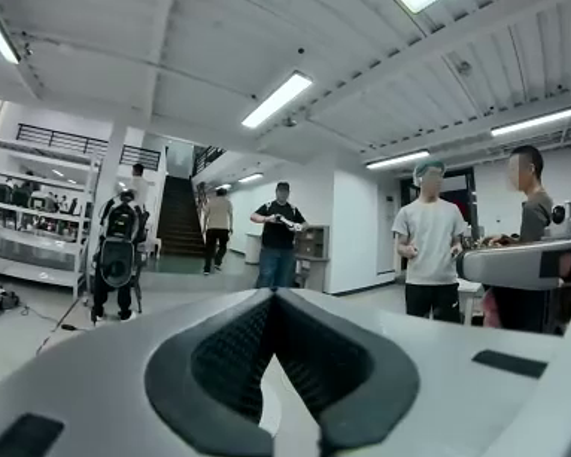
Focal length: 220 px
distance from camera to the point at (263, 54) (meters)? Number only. 1.83
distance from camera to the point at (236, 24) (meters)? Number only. 1.43
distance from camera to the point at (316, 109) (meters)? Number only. 2.68
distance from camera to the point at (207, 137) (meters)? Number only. 3.67
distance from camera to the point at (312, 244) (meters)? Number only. 4.45
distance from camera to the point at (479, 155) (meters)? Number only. 3.79
